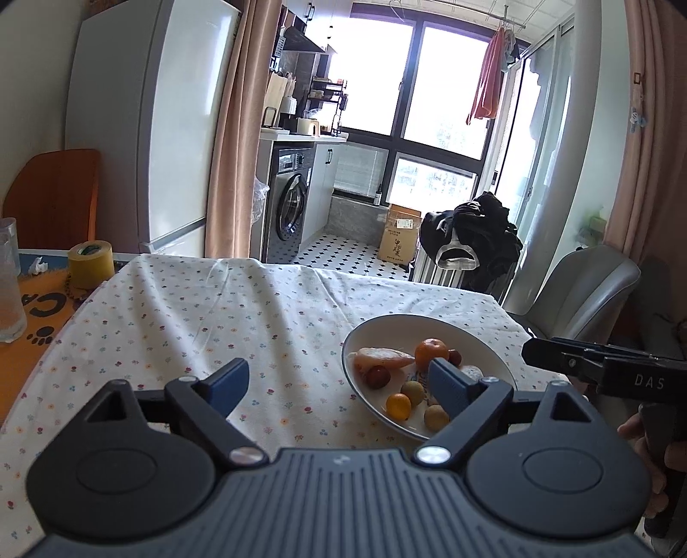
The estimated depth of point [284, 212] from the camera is 6.1 feet.
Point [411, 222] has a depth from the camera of 8.2 feet.
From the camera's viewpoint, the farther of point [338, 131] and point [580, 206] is point [338, 131].
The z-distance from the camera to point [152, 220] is 2.9 feet.
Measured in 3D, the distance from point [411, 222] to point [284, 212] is 3.7 feet.
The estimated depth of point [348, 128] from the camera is 8.8 feet.
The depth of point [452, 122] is 7.8 feet.
